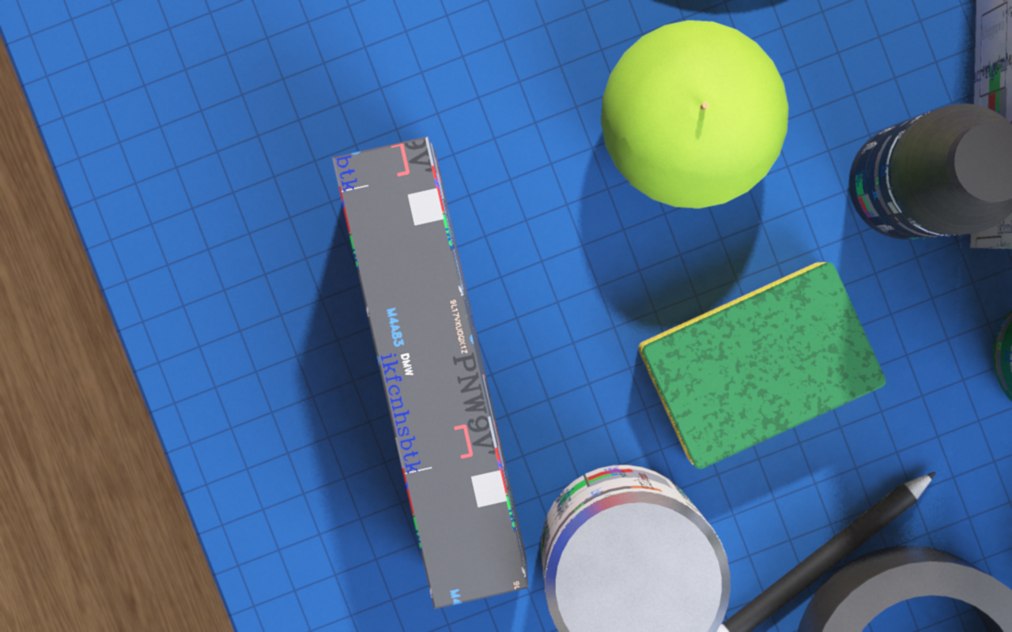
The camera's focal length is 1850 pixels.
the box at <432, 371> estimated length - 18.8 centimeters.
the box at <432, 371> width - 4.1 centimeters.
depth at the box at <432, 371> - 75.4 centimeters.
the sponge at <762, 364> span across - 6.1 centimeters.
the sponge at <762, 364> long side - 9.4 centimeters.
